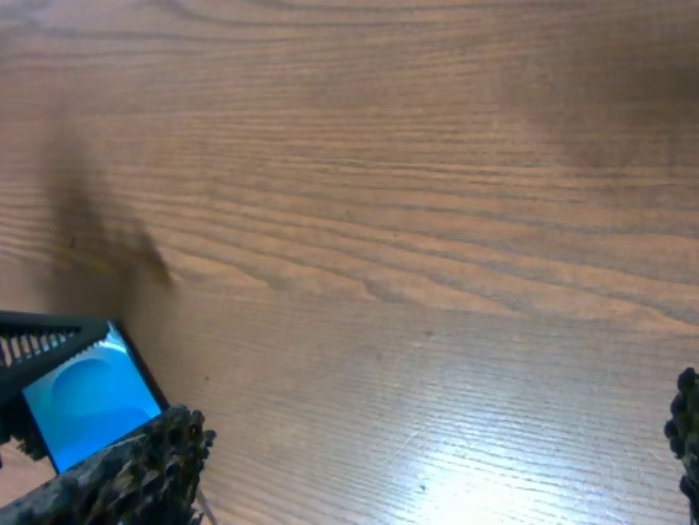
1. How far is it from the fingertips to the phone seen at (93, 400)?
363 mm.
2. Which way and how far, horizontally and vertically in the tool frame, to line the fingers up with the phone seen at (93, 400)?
Left: 246 mm and down: 172 mm.
